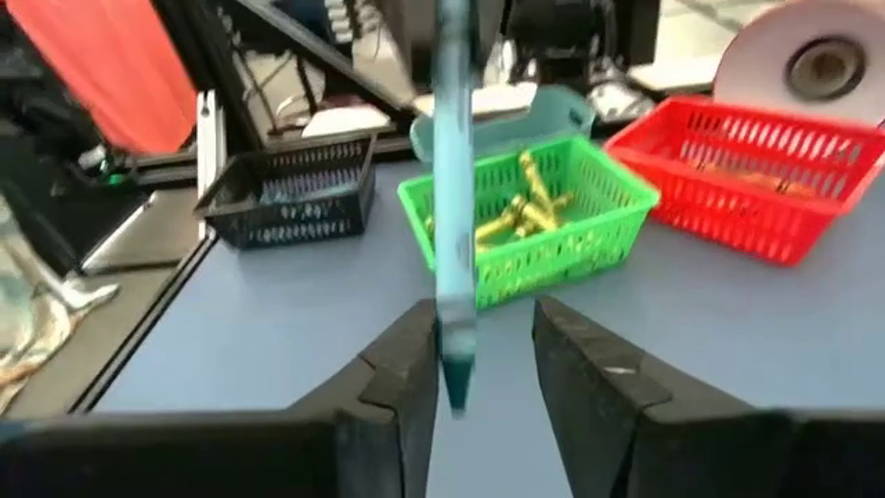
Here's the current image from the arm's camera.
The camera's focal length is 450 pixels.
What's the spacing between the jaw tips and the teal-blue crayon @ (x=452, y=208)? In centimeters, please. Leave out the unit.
3.0

